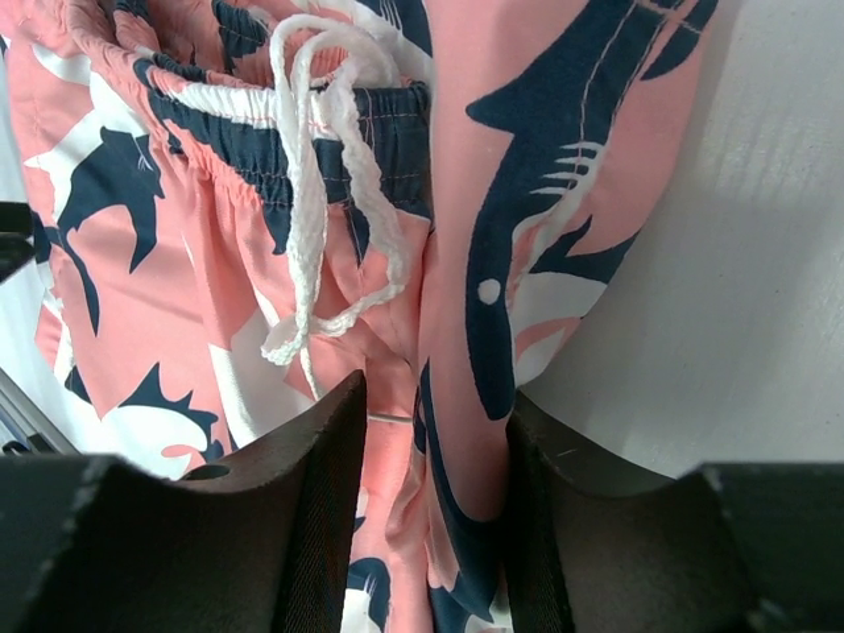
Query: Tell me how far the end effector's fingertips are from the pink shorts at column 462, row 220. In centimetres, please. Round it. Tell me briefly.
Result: Estimated at 6 cm.
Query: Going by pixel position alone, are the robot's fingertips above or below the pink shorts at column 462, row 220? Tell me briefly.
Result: The robot's fingertips appear below the pink shorts at column 462, row 220 in the frame.
